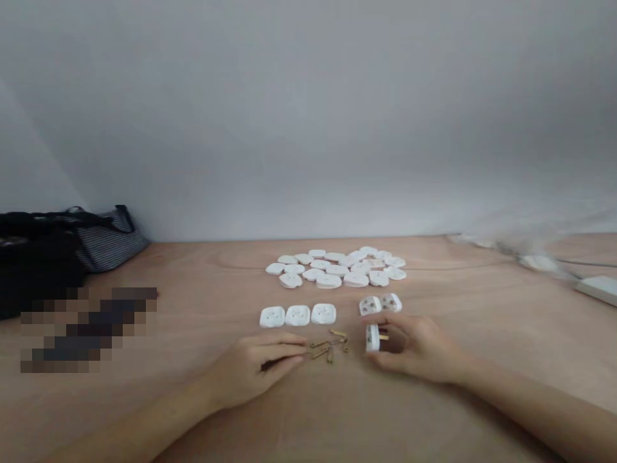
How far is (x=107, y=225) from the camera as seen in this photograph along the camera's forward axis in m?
0.56

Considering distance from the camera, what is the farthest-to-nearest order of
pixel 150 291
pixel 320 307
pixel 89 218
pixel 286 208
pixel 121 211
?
pixel 286 208 > pixel 121 211 > pixel 89 218 > pixel 150 291 > pixel 320 307

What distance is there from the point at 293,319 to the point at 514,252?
602 millimetres

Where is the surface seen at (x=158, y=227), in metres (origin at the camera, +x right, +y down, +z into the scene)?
(-0.708, -0.024, 1.051)

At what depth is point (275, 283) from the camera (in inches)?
17.12

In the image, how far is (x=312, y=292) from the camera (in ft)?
1.31

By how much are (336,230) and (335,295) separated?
54.9 cm

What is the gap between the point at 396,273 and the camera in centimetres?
43.5

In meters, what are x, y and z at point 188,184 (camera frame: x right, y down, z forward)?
(-0.536, -0.279, 0.996)

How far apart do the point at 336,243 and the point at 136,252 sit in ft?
1.92

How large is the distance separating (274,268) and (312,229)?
45.5 centimetres

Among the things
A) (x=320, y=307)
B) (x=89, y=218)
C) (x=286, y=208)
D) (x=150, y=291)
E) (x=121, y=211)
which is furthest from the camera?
(x=286, y=208)

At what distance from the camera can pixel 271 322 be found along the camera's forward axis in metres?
0.33

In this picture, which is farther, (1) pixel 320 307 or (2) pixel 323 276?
(2) pixel 323 276

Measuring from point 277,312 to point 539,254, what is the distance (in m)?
0.56

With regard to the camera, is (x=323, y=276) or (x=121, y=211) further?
(x=121, y=211)

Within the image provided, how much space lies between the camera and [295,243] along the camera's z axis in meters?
0.64

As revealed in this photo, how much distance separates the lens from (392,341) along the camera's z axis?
0.814 ft

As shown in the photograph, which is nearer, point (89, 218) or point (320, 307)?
point (320, 307)

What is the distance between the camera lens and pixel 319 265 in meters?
0.49

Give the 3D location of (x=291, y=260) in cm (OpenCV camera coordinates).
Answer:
(-4.1, 9.6, 53.0)

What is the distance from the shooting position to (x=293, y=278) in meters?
0.44

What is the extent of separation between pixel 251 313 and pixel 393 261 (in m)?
0.34
